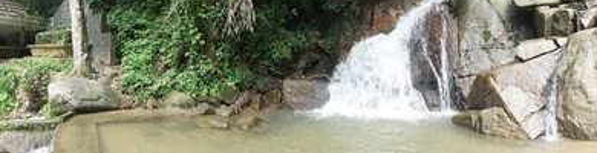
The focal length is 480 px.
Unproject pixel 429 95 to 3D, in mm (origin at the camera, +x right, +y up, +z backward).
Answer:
(2619, -381, -9531)

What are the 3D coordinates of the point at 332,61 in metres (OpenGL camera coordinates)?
(0.80, 0.34, -11.04)

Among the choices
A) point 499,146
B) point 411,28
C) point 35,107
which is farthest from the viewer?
point 411,28

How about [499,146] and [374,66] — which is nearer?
[499,146]

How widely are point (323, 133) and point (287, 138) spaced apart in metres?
0.62

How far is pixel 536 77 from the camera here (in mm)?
7310

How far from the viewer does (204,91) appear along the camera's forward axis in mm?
9328

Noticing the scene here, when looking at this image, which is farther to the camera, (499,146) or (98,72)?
(98,72)

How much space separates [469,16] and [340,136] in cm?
475

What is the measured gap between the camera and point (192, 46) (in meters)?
9.45

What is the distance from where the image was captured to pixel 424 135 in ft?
22.7

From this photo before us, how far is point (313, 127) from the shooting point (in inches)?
302

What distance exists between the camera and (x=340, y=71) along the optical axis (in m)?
10.6

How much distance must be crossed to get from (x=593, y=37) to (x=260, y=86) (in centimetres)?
608

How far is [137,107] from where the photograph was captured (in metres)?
9.14

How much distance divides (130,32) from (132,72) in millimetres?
1345

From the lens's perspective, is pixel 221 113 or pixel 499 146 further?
pixel 221 113

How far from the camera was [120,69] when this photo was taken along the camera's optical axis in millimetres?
10065

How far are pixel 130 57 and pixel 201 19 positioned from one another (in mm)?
1685

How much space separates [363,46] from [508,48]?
301cm

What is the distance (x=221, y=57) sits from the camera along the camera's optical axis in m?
9.67

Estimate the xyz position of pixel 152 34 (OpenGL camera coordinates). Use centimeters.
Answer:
(-301, 87, -995)

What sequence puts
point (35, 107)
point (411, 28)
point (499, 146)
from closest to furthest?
point (499, 146)
point (35, 107)
point (411, 28)
